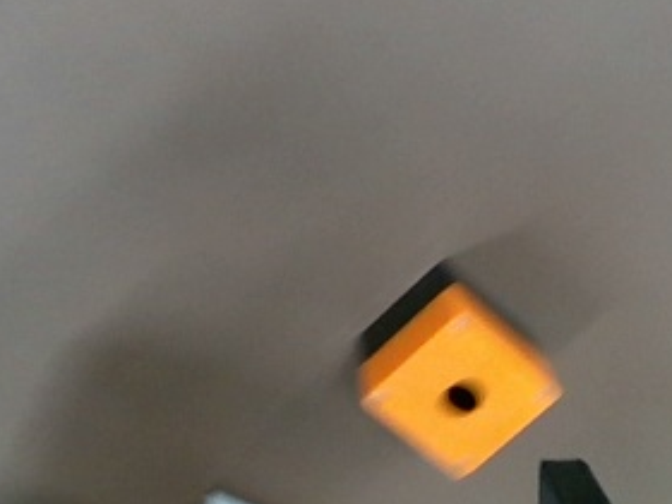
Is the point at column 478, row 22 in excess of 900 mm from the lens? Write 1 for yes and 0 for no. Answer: 0
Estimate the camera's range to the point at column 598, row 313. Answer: approx. 565 mm
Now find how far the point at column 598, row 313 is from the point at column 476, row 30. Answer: approx. 192 mm
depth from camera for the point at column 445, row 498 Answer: approx. 618 mm
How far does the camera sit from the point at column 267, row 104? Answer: approx. 499 mm
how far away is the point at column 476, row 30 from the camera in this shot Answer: approx. 485 mm
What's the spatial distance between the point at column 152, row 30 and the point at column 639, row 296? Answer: approx. 322 mm
